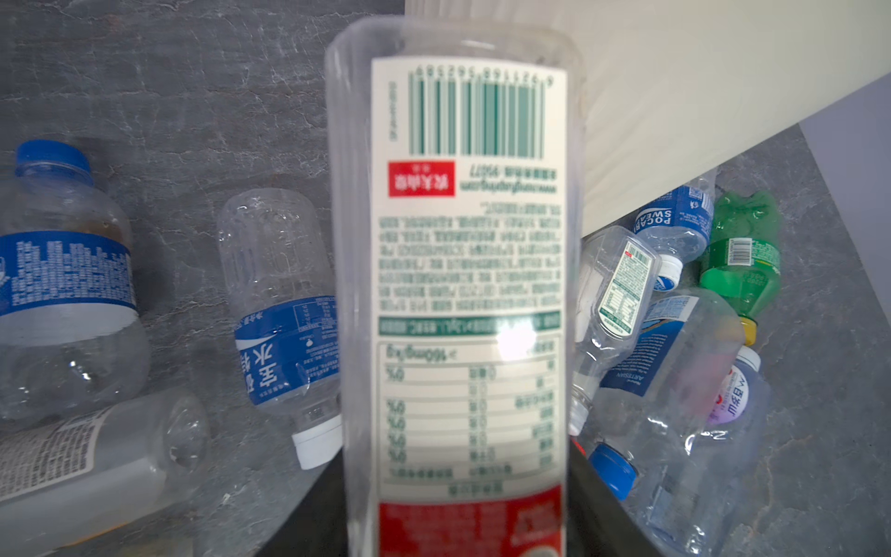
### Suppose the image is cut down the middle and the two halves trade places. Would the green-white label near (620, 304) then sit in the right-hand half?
no

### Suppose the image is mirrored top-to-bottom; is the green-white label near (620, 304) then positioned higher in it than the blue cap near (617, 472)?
no

